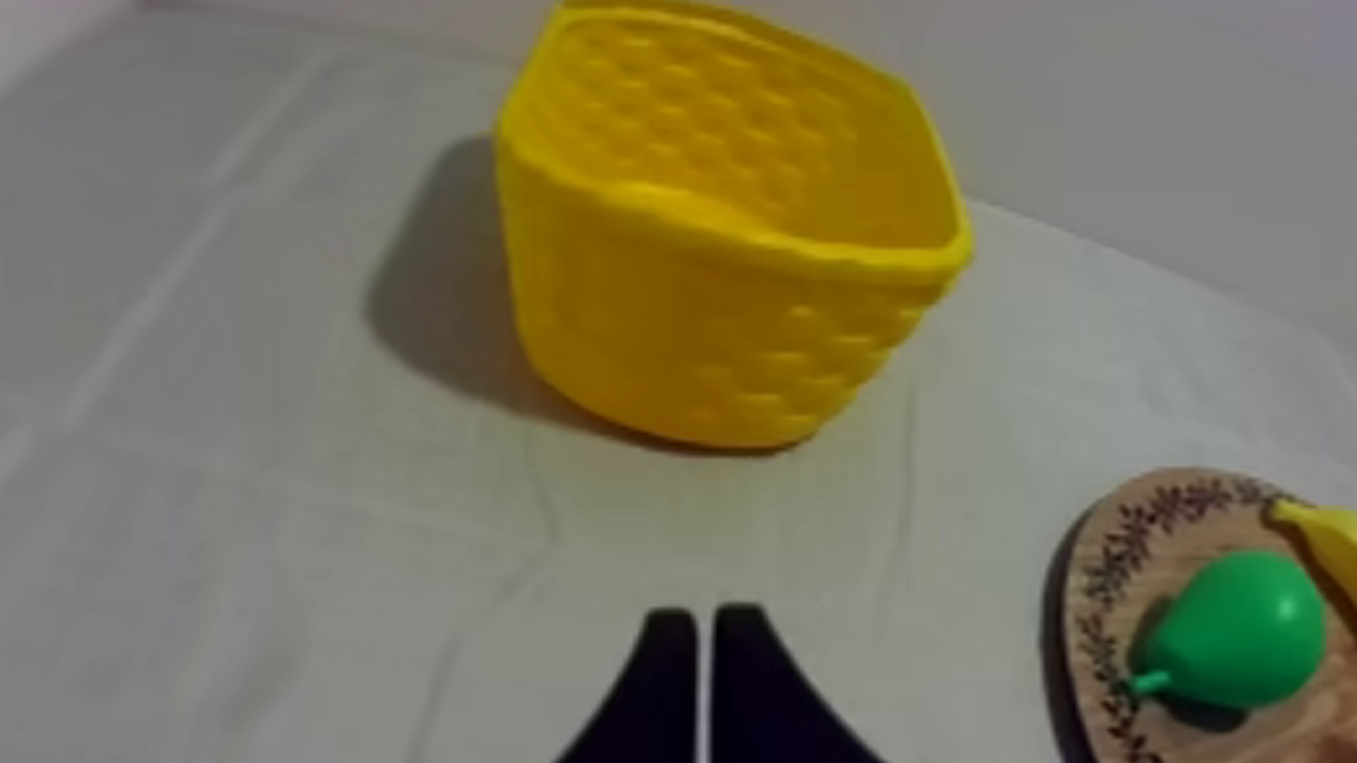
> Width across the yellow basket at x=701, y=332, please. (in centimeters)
Approx. 17.6 cm.
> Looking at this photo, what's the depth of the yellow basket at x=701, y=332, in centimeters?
Approx. 37.5 cm.
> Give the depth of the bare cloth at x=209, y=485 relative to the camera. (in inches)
Approx. 13.9 in.
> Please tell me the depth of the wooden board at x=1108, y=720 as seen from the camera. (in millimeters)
Approx. 364 mm.
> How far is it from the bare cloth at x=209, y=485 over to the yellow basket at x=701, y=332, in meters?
Approx. 0.197 m.
